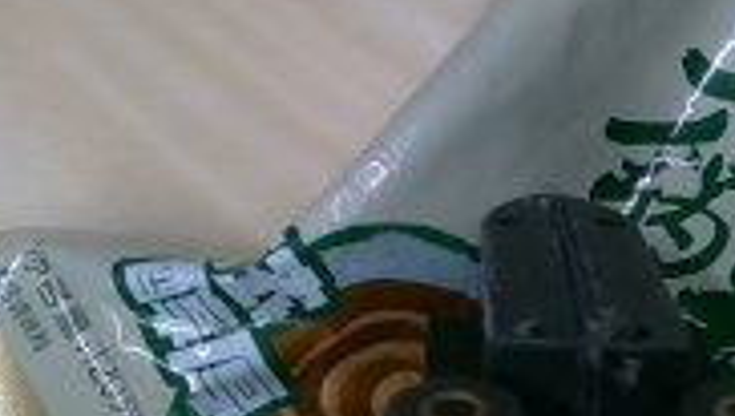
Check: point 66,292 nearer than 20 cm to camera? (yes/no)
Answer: Yes
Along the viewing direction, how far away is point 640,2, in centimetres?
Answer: Approx. 11.3 cm
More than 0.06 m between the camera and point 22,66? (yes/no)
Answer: Yes
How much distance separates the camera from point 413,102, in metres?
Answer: Approx. 0.121 m
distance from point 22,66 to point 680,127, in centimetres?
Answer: Approx. 10.2 cm
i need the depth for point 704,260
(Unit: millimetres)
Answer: Approx. 97 mm
